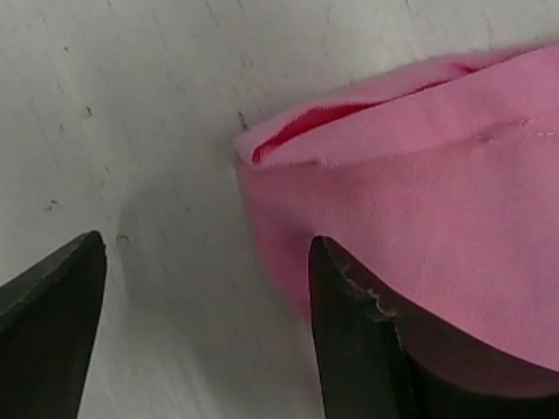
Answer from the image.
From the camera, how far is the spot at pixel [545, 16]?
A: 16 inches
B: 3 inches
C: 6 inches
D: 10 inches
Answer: C
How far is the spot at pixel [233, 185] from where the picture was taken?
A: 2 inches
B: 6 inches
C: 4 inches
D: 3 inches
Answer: B
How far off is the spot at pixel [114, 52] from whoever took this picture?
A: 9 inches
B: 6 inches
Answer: B
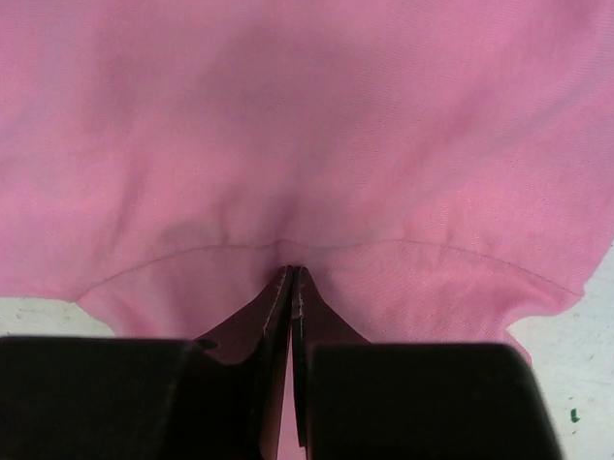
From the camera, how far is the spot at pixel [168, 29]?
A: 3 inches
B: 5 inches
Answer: B
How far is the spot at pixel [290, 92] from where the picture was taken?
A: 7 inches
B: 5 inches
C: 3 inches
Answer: B
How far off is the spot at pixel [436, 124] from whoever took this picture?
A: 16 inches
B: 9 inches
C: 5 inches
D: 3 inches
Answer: C
